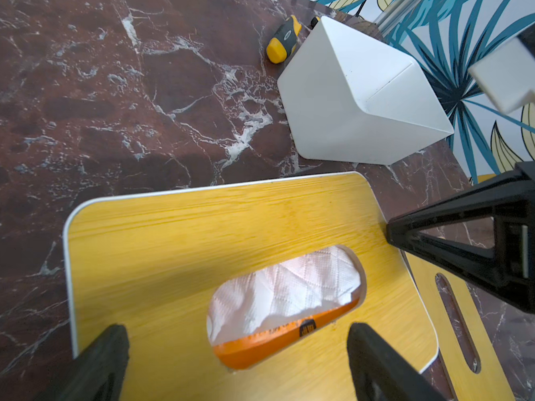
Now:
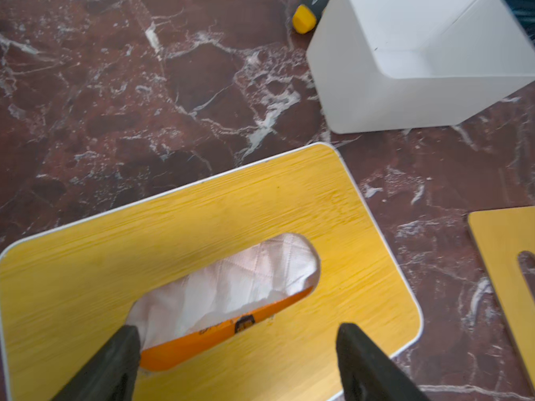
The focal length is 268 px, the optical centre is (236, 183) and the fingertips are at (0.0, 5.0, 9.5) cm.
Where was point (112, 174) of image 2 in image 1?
[74, 167]
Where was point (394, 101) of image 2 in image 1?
[362, 134]
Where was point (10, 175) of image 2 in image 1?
out of view
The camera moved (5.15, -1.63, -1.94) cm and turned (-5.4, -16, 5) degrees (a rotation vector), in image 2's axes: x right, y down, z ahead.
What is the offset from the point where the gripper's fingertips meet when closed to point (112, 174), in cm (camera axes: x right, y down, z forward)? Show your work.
Match in image 1: (74, 167)
Lens distortion: small
Corrected for the turn = (74, 167) rotated by (5.4, 16, -5) degrees = (161, 154)
Disparity in x = 161 - 112 = 49 px
Pixels from centre = 161 - 236 = -75 px
Depth = (focal length · move right - pixels from centre · move ahead) / disparity = (268 · 5.15 - (-75) · (-1.94)) / 49 = (1380.2 - 145.5) / 49 = 1234.7 / 49 = 25.2 cm
Right of the camera = (x - centre x) · depth / focal length = (112 - 236) · 25.2 / 268 = -11.7 cm
Down from the camera = (y - centre y) · depth / focal length = (174 - 183) · 25.2 / 268 = -0.8 cm
From the fingertips = (right, down, depth) - fingertips = (-11.7, -0.8, 25.2) - (0.0, 5.0, 9.5) = (-11.7, -5.8, 15.7) cm
Between the fingers? no
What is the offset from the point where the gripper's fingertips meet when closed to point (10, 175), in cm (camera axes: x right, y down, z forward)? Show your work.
Match in image 1: out of view, so can't triangulate
Depth by eye ≈ 23.4 cm
Right of the camera = (x - centre x) · depth / focal length = (10 - 236) · 23.4 / 268 = -19.7 cm
Down from the camera = (y - centre y) · depth / focal length = (175 - 183) · 23.4 / 268 = -0.7 cm
From the fingertips = (right, down, depth) - fingertips = (-19.7, -0.7, 23.4) - (0.0, 5.0, 9.5) = (-19.7, -5.7, 13.9) cm
Between the fingers? no
